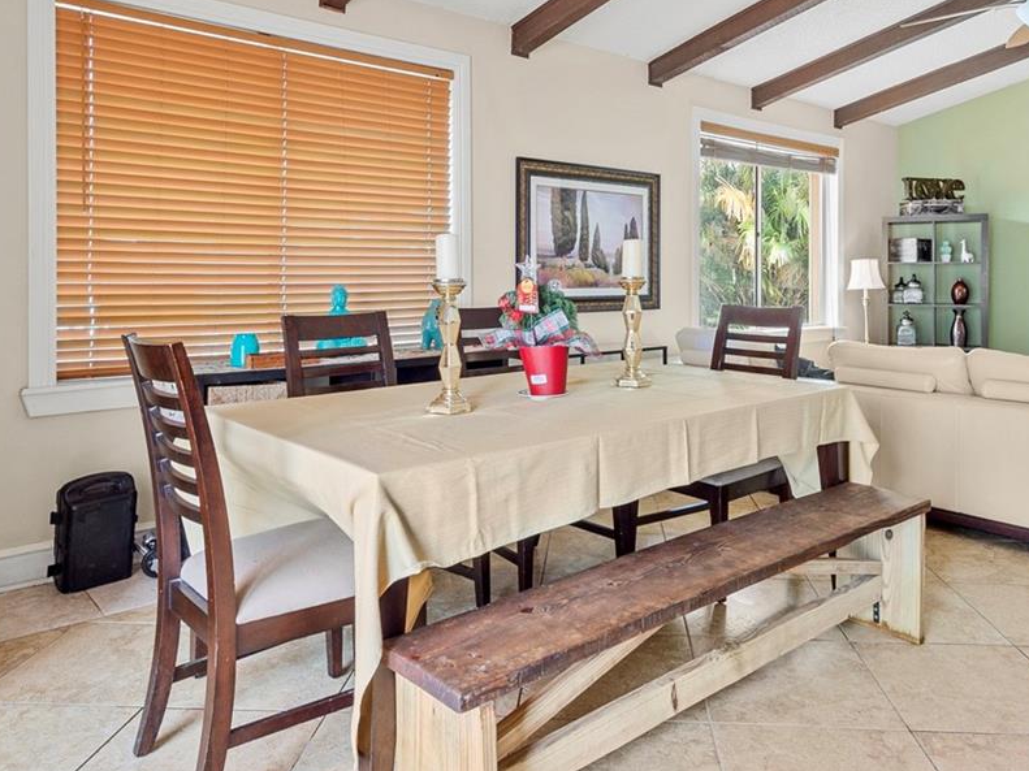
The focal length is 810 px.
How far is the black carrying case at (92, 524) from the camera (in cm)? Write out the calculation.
Edges: (92, 473), (92, 588)
Physical size ≈ 43.7 cm
Size in the image = 588 − 473 = 115 px
Depth = focal length × physical size / size in the image = 810 × 43.7 / 115 = 307.8 cm
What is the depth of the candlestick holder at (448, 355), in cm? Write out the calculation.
Edges: (450, 277), (450, 415)
Physical size ≈ 40.5 cm
Size in the image = 415 − 277 = 138 px
Depth = focal length × physical size / size in the image = 810 × 40.5 / 138 = 237.7 cm
